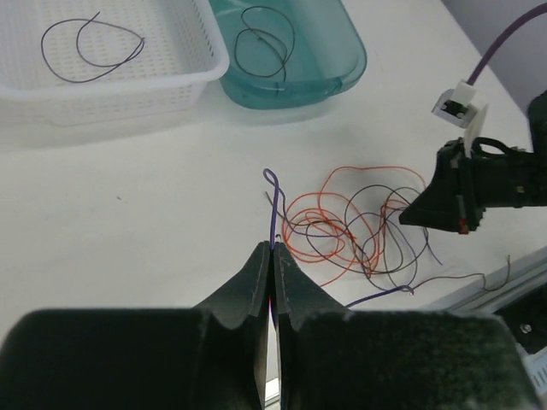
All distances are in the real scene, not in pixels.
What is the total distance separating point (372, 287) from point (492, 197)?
0.624 feet

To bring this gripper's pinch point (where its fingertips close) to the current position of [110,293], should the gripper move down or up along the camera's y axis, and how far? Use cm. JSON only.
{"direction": "down", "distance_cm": 7.8}

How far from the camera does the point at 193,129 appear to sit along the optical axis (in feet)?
1.610

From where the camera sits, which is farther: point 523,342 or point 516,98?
point 516,98

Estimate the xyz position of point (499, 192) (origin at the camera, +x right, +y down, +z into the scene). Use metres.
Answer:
(0.233, -0.018, 0.346)

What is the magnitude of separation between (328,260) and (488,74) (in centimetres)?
59.8

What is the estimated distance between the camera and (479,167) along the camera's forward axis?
0.352 metres

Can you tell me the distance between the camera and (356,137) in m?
0.562

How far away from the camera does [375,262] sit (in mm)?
479

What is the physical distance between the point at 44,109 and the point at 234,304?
1.378 feet

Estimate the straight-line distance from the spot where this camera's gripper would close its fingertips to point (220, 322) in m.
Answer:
0.109

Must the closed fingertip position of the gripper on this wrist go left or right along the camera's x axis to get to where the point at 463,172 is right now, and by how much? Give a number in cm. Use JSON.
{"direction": "right", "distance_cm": 20.1}

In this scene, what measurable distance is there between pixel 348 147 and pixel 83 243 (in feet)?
1.330

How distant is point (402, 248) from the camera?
0.500 metres

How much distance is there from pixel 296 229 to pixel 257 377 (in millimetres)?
412

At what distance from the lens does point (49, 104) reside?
0.369 meters

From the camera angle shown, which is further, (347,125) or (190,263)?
(347,125)

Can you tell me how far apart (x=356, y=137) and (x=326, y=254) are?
8.49 inches

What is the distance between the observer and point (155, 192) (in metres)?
0.439

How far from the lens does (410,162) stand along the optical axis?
57.0 centimetres

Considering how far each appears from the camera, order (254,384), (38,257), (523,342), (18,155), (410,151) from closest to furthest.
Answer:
(254,384) < (38,257) < (18,155) < (523,342) < (410,151)

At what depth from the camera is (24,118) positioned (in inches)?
17.07

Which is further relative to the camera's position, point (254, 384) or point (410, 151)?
point (410, 151)

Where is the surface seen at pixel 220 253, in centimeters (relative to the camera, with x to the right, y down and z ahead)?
(-7.1, 5.5, 42.9)

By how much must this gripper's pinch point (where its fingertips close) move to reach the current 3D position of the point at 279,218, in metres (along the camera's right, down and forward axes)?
(0.006, -0.006, 0.320)

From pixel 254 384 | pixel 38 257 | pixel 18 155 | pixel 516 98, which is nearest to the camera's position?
pixel 254 384

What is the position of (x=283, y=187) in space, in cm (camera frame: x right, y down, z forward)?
(1.1, -3.3, 49.0)
